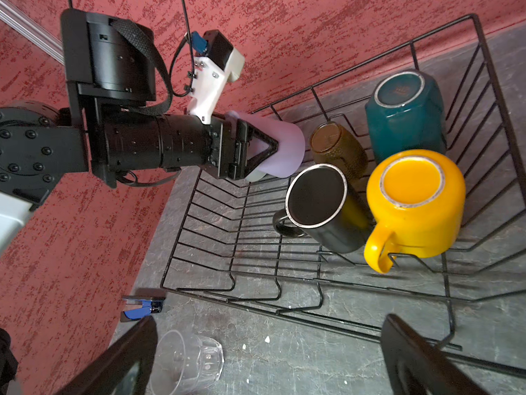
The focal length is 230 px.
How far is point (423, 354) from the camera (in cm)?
6.8
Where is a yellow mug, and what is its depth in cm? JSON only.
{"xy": [416, 187], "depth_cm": 20.9}
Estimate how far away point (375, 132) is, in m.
0.270
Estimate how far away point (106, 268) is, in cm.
69.2
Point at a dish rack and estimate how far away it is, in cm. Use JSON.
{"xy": [466, 295], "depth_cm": 25.1}
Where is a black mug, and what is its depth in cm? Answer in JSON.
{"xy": [327, 212], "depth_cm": 25.3}
